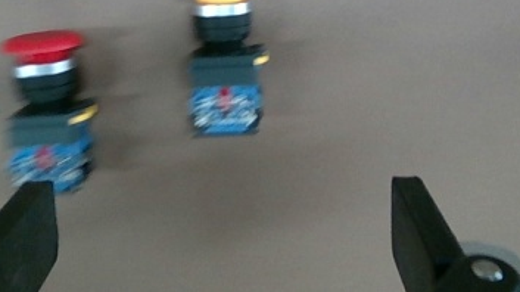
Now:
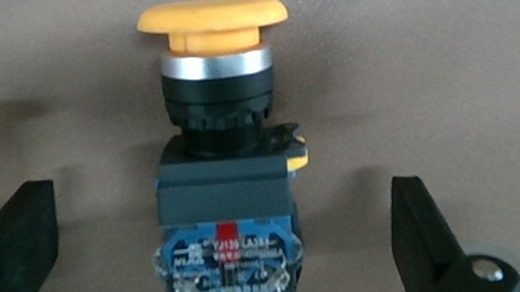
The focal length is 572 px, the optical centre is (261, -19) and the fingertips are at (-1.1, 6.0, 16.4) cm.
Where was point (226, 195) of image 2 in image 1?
[225, 74]
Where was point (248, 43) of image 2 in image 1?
out of view
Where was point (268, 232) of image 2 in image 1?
[245, 93]
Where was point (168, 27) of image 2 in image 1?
out of view
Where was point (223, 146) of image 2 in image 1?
[223, 49]
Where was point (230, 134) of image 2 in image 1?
[227, 44]
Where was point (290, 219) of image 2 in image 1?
[257, 87]
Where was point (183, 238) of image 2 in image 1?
[201, 93]
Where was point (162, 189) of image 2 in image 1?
[193, 70]
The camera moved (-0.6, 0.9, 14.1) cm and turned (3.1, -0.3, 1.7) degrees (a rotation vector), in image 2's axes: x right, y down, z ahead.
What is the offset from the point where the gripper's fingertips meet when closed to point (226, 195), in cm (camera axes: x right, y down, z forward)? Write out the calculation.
Same point in image 1: (225, 74)
Lens distortion: small
With the camera's turn undone = (225, 74) rotated by (-3.1, 0.3, -1.7) degrees = (231, 107)
Shift in y = 107 − 195 = -88 px
Pixels from centre = 107 − (-19) = 126 px
Depth = (focal length × move down − pixels from centre × move ahead) ÷ shift = (572 × 0.9 − 126 × 14.1) ÷ (-88) = (514.8 − 1776.6) ÷ (-88) = -1261.8 ÷ (-88) = 14.3 cm
Right of the camera = (x − centre x) × depth ÷ focal length = (226 − 261) × 14.3 ÷ 572 = -0.9 cm
Down from the camera = (y − centre y) × depth ÷ focal length = (195 − (-19)) × 14.3 ÷ 572 = 5.4 cm
Offset = (right, down, depth) − fingertips = (-0.9, 5.4, 14.3) − (-1.1, 6.0, 16.4) = (0.2, -0.6, -2.1) cm
Between the fingers? yes
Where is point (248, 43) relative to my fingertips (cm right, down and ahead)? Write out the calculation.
Same point in image 1: out of view, so can't triangulate
Estimated depth ≈ 15.4 cm
Right of the camera = (x − centre x) × depth ÷ focal length = (248 − 261) × 15.4 ÷ 572 = -0.4 cm
Down from the camera = (y − centre y) × depth ÷ focal length = (43 − (-19)) × 15.4 ÷ 572 = 1.7 cm
Offset = (right, down, depth) − fingertips = (-0.4, 1.7, 15.4) − (-1.1, 6.0, 16.4) = (0.7, -4.3, -1.0) cm
Between the fingers? no
